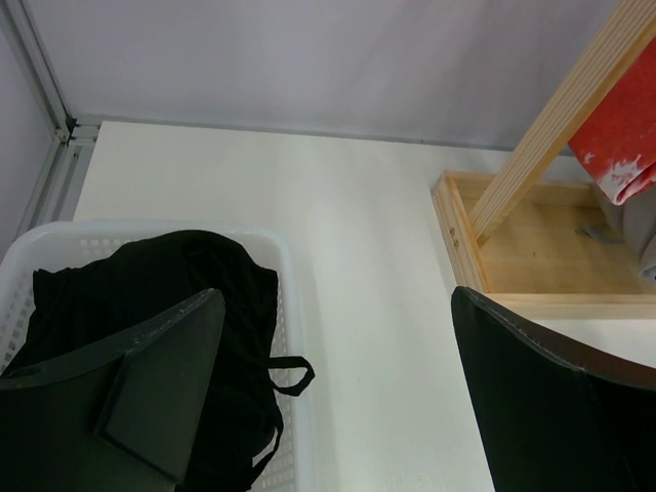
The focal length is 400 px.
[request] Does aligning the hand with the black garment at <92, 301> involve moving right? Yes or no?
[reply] No
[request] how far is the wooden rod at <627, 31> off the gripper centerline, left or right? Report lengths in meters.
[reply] 0.251 right
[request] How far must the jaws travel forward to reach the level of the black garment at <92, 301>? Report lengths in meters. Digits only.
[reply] 0.092
